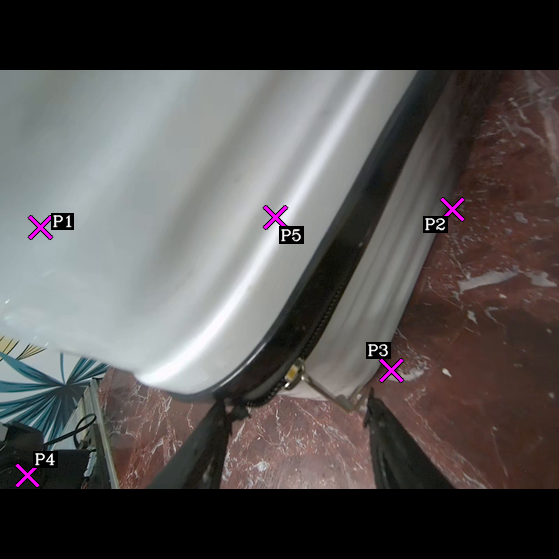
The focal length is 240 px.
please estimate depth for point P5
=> 2.8 in
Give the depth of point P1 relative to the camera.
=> 2.3 in
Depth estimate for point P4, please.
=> 15.2 in
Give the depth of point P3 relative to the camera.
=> 7.0 in
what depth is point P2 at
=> 7.6 in
